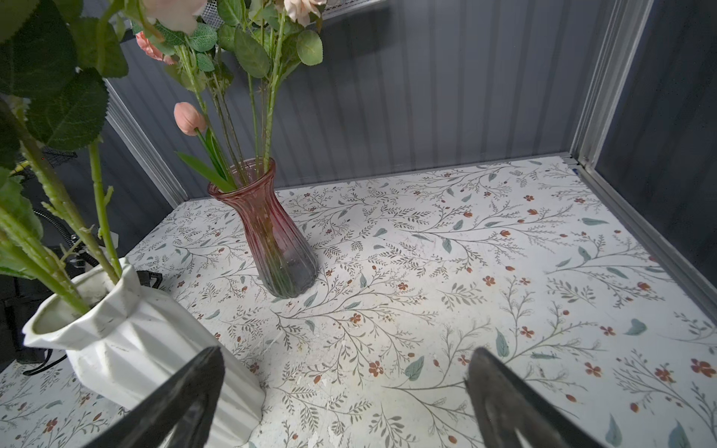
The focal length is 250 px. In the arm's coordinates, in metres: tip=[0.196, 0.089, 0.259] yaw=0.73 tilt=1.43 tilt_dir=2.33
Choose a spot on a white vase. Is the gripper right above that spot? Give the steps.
White vase: at (138, 336)
Going straight down, the gripper lands: below the picture
Offset right in the picture ≈ -0.176 m
Offset up in the picture ≈ 0.065 m
Picture right, in the arm's axes = (cos(yaw), sin(yaw)) = (cos(0.73), sin(0.73)) = (0.745, 0.667)
Picture up, in the arm's axes = (-sin(yaw), cos(yaw)) = (-0.667, 0.745)
Move = offset right × picture right + offset up × picture up = -0.176 × (0.745, 0.667) + 0.065 × (-0.667, 0.745) = (-0.174, -0.069) m
New position = tip + move = (0.196, 0.089) + (-0.174, -0.069) = (0.022, 0.020) m
Distance to move = √((-0.174)² + (-0.069)²) = 0.187 m
Lined up (within 0.02 m)? 0.187 ≥ 0.02, so no
